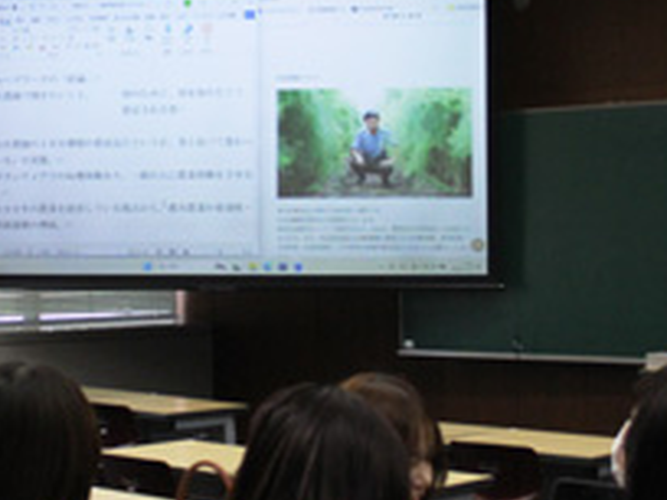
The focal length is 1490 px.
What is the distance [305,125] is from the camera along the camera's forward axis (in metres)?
7.95

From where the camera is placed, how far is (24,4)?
8.15 m

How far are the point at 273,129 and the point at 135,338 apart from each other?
2.32 metres

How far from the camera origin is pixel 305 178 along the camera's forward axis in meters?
7.96

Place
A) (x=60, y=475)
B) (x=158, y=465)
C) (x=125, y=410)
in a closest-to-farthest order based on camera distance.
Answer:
(x=60, y=475)
(x=158, y=465)
(x=125, y=410)

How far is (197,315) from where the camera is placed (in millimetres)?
10186

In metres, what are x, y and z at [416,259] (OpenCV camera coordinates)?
(0.44, 0.05, 7.91)

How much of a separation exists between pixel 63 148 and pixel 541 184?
2645 millimetres

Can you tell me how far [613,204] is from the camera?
8090 mm

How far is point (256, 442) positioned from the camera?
181cm

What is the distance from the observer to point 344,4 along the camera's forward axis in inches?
310

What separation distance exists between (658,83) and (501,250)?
4.11 ft

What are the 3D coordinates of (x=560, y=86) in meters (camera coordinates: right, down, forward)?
(1.29, -0.93, 8.55)

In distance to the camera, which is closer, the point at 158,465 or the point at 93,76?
the point at 158,465

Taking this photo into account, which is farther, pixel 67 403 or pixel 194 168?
pixel 194 168

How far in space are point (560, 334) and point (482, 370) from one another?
679mm

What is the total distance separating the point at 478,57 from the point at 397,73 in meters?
0.43

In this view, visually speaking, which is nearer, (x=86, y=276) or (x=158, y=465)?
(x=158, y=465)

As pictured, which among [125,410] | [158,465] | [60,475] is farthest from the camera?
[125,410]

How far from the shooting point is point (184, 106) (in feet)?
26.4

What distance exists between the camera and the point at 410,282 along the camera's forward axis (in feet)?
25.9

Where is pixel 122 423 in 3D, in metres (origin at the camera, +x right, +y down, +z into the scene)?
(-1.01, 0.83, 7.13)

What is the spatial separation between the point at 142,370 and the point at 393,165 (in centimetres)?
272
